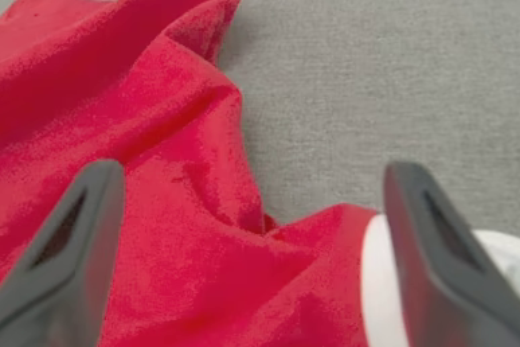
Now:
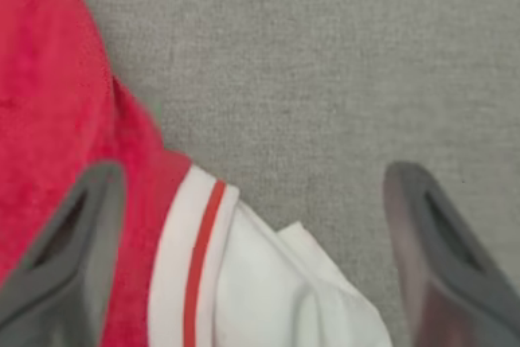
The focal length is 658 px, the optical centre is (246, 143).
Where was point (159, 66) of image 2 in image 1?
hidden
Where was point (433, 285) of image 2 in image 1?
on the gripper
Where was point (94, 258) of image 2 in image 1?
on the gripper
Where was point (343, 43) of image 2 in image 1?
out of view
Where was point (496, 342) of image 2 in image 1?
on the gripper
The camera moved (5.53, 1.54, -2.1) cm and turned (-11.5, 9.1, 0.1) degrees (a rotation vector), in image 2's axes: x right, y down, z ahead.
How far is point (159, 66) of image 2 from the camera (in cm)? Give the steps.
In image 1: hidden, so can't triangulate
Depth by eye ≈ 25.5 cm
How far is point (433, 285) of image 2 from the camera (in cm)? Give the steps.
In image 1: it moves with the camera, so can't triangulate
Depth by eye ≈ 8.4 cm
